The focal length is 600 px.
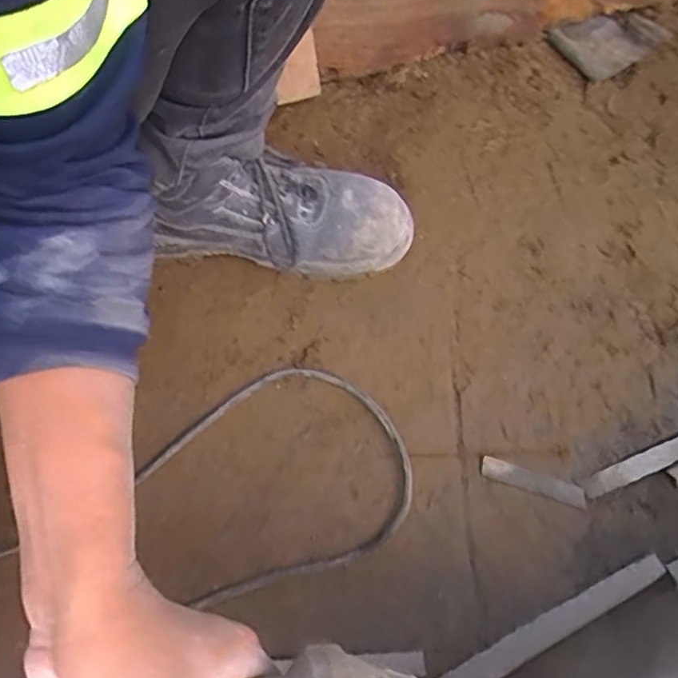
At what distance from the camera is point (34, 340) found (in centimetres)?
28.7

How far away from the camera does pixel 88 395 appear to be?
11.33 inches

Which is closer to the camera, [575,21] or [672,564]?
[672,564]

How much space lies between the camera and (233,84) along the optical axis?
34.6 centimetres

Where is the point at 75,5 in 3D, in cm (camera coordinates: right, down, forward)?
(-9.2, -11.7, 20.8)

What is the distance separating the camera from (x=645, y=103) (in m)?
0.713

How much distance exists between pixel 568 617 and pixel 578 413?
17.6 cm

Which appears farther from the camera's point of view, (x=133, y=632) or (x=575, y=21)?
(x=575, y=21)

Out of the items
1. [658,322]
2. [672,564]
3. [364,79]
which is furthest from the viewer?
[364,79]

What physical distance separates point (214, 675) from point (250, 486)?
24.0cm

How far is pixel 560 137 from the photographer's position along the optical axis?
688mm

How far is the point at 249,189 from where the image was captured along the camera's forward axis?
0.527 m

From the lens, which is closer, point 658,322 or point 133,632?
point 133,632

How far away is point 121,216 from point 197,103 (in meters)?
0.127

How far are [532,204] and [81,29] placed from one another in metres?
0.522

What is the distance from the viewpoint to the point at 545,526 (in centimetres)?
50.9

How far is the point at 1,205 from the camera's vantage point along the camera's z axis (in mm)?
303

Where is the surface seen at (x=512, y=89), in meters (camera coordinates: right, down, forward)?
(0.210, -0.302, 0.709)

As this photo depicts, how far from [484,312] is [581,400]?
0.125m

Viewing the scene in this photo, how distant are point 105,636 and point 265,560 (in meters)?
0.247

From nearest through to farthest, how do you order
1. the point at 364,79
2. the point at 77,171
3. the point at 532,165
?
1. the point at 77,171
2. the point at 532,165
3. the point at 364,79

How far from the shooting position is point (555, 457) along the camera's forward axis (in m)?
0.537

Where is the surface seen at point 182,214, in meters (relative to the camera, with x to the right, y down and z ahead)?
(-0.134, -0.107, 0.512)
